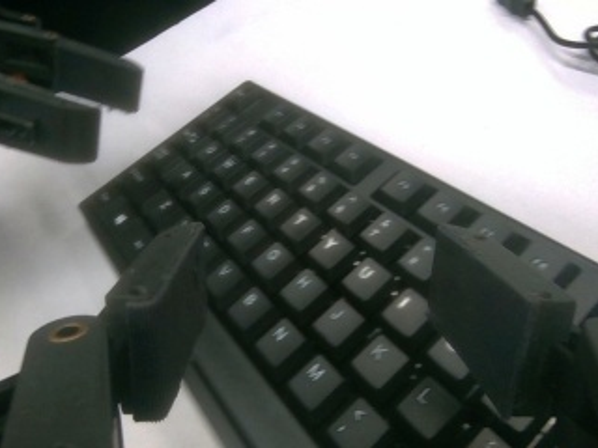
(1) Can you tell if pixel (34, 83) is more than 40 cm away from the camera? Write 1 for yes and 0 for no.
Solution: 0
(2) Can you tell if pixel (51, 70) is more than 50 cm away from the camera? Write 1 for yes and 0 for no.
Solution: 0
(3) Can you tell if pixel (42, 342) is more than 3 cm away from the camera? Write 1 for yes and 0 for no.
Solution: 1
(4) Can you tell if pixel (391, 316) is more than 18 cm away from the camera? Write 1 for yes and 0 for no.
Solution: 0
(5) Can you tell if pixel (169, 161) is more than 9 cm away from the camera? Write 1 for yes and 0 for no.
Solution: 1
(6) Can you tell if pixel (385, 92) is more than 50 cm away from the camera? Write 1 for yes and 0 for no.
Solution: 0
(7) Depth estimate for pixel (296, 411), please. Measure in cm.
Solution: 13.1 cm.
